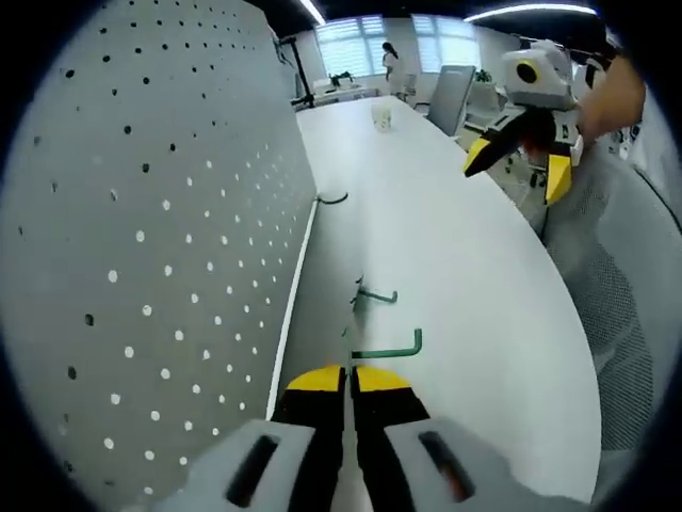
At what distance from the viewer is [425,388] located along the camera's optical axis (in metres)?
0.165

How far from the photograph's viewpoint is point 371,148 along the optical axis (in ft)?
1.804

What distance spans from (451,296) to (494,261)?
0.083 m

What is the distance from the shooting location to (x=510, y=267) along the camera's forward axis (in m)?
0.225

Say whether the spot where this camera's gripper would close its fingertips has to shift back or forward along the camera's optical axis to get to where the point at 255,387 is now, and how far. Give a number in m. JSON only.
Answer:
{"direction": "forward", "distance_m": 0.034}

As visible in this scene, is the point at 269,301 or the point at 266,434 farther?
the point at 269,301

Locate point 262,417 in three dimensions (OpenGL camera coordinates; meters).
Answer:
(-0.072, -0.140, -0.156)

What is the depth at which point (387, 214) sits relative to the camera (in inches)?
13.30

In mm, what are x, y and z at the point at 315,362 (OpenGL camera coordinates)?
(-27, -99, -204)

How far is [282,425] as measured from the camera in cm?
5.4

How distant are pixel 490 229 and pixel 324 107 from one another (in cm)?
163.8

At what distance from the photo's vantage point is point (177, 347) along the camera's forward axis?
9.3cm

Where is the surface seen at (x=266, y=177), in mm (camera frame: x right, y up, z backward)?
(-82, 88, -220)

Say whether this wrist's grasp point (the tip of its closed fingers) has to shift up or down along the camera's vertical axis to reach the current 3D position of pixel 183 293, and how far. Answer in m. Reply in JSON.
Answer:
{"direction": "up", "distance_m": 0.031}

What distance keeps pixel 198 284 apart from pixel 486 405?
24.3 centimetres

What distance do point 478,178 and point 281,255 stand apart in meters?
0.394

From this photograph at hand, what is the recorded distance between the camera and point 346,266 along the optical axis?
0.283 m

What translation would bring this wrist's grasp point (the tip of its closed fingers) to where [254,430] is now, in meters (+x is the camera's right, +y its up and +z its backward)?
(-0.024, 0.000, 0.075)

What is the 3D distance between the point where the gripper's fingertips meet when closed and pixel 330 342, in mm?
98

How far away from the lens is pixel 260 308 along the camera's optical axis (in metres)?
0.190

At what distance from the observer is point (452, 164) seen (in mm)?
422

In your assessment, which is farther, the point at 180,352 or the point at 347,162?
the point at 347,162

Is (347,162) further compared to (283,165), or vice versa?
(347,162)

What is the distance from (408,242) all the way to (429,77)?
5.719 meters

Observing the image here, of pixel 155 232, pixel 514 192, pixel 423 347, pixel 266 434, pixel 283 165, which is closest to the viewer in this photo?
pixel 266 434

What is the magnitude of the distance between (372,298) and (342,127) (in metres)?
0.787

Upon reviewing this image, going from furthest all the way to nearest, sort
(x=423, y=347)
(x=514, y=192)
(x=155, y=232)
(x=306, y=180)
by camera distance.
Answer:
(x=514, y=192), (x=306, y=180), (x=423, y=347), (x=155, y=232)
